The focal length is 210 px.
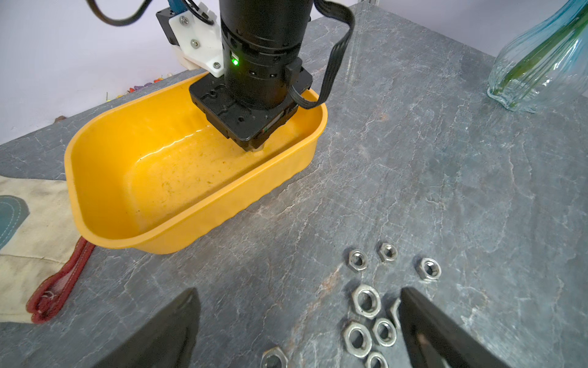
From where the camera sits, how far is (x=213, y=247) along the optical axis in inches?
8.52

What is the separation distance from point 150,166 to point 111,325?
162 millimetres

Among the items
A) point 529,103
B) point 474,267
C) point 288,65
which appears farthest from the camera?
point 529,103

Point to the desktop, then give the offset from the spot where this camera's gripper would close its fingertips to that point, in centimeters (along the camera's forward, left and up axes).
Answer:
(445, 159), offset (18.3, -20.0, 7.7)

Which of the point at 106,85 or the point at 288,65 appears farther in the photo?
the point at 106,85

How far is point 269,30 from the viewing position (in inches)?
4.57

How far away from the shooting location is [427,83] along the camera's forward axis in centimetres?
36.7

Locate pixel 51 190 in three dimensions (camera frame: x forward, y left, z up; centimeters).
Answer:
(23.9, 28.5, -1.0)

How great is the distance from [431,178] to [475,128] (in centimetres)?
12.7

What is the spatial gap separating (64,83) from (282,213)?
39.3 cm

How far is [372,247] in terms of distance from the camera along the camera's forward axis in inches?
8.58

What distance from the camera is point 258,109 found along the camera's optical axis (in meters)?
0.17

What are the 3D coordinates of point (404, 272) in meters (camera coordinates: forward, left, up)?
(0.205, -0.107, -0.085)

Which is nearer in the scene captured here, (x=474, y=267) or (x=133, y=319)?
(x=133, y=319)

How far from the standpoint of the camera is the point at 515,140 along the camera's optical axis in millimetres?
297

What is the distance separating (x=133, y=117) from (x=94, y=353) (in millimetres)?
214

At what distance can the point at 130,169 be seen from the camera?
0.26 meters

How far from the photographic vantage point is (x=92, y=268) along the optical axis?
205 mm
